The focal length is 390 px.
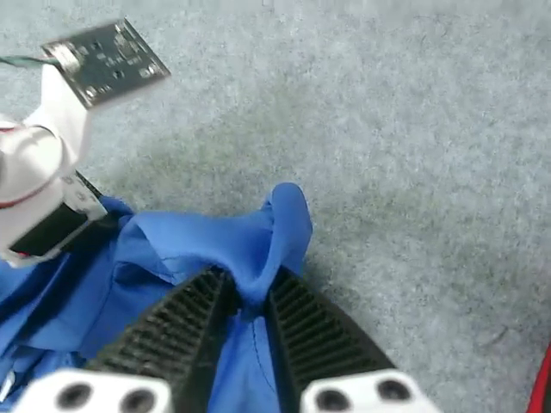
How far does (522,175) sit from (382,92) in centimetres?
9.9

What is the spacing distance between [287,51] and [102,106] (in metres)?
0.145

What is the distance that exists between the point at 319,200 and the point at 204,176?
80 millimetres

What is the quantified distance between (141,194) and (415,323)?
19.6 cm

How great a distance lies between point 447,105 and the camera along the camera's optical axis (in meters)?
0.252

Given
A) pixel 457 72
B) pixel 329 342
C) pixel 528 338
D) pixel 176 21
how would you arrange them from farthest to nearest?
1. pixel 176 21
2. pixel 457 72
3. pixel 528 338
4. pixel 329 342

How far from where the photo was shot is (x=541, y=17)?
252mm

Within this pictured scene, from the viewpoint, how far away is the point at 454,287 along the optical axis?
0.768 feet

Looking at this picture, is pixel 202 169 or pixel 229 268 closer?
pixel 229 268

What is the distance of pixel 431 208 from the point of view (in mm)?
243

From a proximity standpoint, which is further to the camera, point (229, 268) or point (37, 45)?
point (37, 45)

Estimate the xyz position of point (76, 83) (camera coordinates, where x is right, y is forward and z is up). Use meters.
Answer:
(-0.087, 0.176, 0.053)

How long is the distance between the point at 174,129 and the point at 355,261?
15.4 centimetres

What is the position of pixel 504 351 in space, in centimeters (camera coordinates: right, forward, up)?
(13.4, 22.5, -8.6)

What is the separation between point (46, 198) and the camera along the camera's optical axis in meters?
0.193

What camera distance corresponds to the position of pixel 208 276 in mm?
117

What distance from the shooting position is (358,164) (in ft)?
0.834

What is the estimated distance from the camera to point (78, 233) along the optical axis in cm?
22.1

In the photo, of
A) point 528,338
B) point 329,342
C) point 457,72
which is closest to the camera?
point 329,342

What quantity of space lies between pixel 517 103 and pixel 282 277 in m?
0.212

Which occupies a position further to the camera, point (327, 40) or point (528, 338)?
point (327, 40)

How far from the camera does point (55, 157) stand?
189 mm

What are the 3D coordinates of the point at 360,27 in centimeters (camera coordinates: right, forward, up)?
(6.1, 27.0, 11.9)
